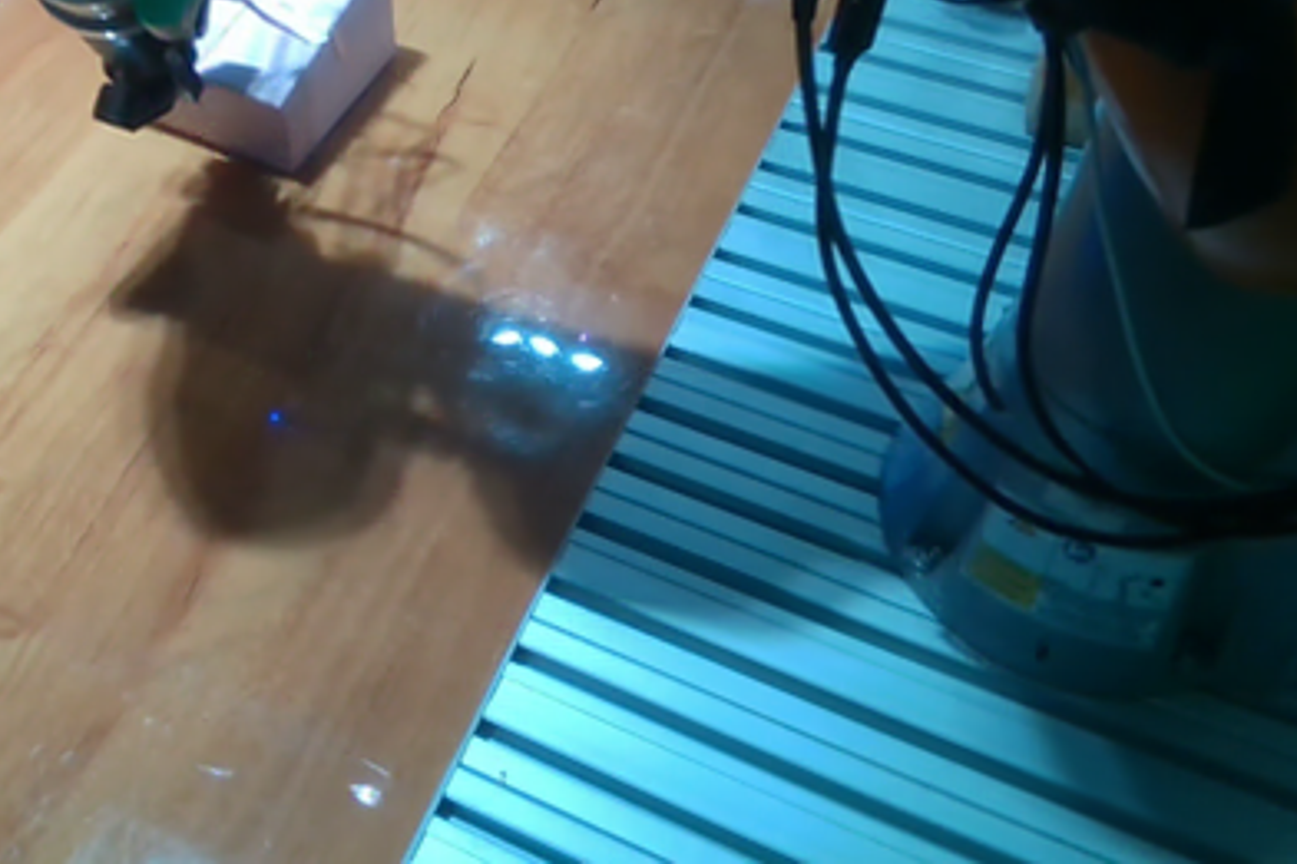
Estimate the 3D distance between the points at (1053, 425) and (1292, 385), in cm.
9.6
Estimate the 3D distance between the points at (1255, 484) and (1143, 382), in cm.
6.8
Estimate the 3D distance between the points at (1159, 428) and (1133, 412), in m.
0.012
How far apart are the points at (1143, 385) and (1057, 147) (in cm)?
11.9
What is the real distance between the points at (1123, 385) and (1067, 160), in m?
0.106
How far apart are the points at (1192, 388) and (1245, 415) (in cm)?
2.4
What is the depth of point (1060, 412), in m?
0.681
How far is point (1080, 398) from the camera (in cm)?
67.3
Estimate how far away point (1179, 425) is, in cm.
65.3
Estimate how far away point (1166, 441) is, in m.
0.656
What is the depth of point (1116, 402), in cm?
66.3
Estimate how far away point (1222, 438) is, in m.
0.650
